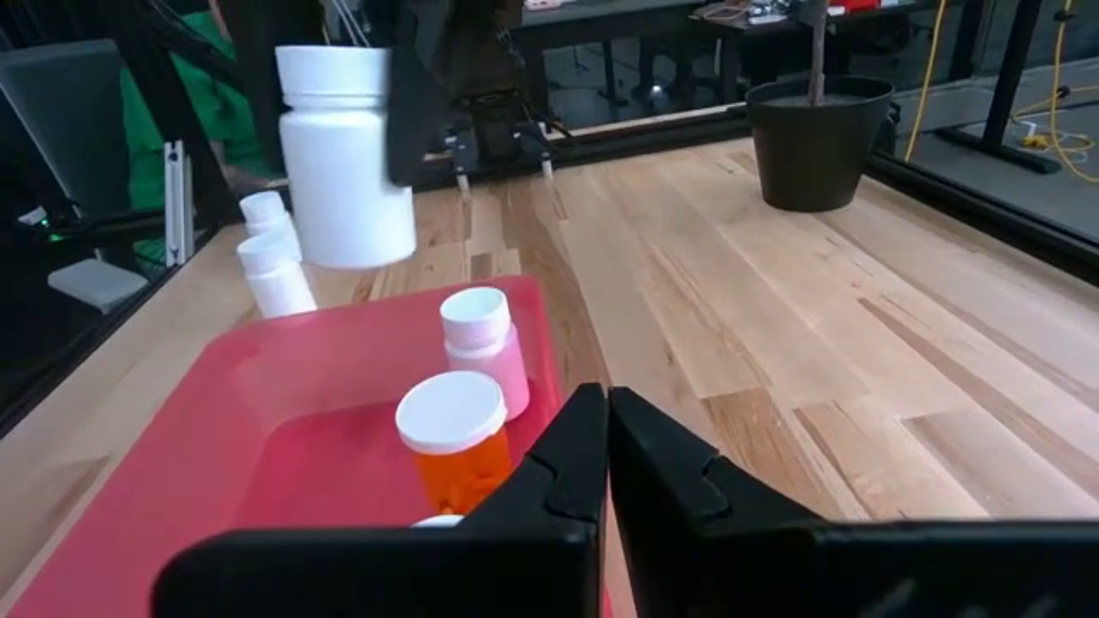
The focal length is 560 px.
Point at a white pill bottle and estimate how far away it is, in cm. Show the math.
Location: (352, 208)
Edge pixels: (327, 46), (362, 267)
Apparent span = sqrt((362 - 327)^2 + (267 - 46)^2) = 224 px
True span ≈ 6.9 cm
Distance from the camera = focal length * true span / apparent span = 560 * 6.9 / 224 = 17.2 cm
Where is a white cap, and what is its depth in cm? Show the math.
Location: (452, 412)
Edge pixels: (401, 437), (499, 388)
Apparent span = sqrt((499 - 401)^2 + (437 - 388)^2) = 110 px
True span ≈ 4.5 cm
Distance from the camera = focal length * true span / apparent span = 560 * 4.5 / 110 = 22.9 cm
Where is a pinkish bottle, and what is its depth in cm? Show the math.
Location: (478, 328)
Edge pixels: (449, 365), (519, 346)
Apparent span = sqrt((519 - 449)^2 + (365 - 346)^2) = 73 px
True span ≈ 4.0 cm
Distance from the camera = focal length * true span / apparent span = 560 * 4.0 / 73 = 30.7 cm
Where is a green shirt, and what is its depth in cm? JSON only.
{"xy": [224, 110], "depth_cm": 125.9}
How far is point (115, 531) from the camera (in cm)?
21.4
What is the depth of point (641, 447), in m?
0.08
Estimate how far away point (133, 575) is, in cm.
22.0
